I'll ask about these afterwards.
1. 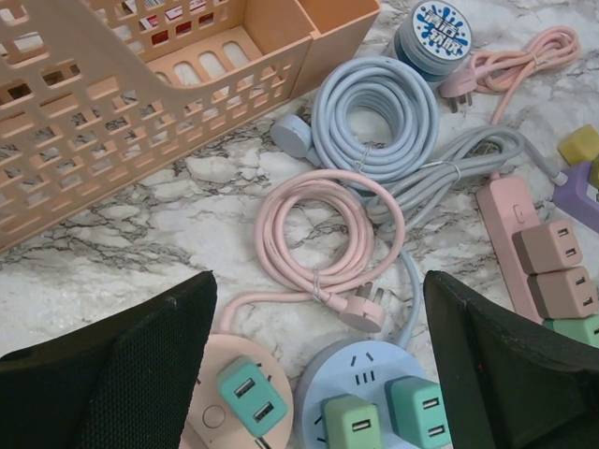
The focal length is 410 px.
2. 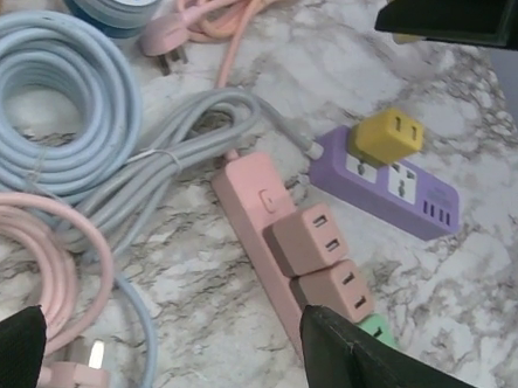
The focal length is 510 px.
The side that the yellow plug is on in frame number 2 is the right.
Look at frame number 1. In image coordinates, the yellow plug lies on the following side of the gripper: right.
